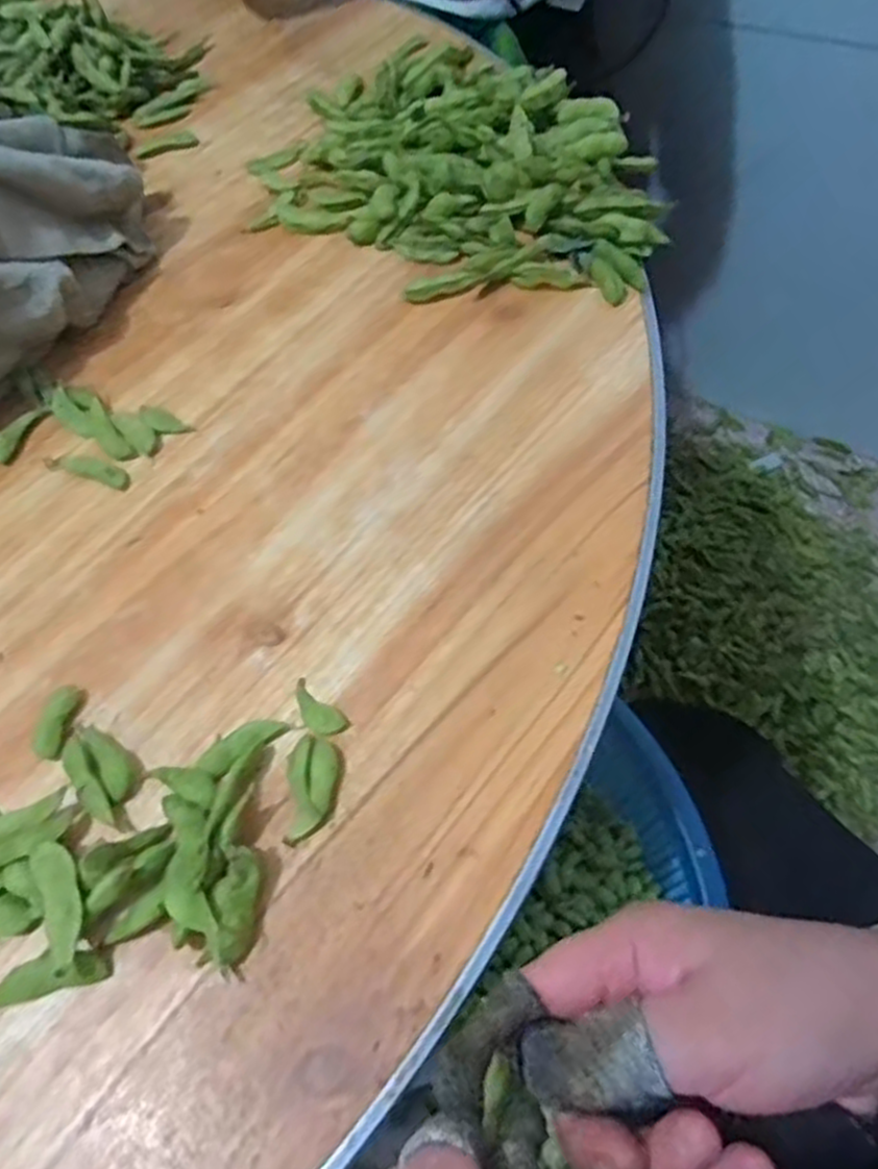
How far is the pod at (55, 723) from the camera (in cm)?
34.5
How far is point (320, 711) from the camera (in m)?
0.338
